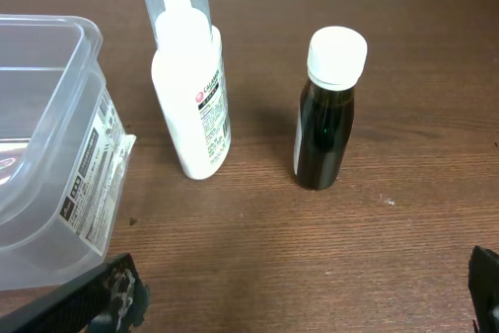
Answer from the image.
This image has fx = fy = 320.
Would you mind estimating how wide the dark bottle @ (337, 51) is in centimetres? -> 3.3 cm
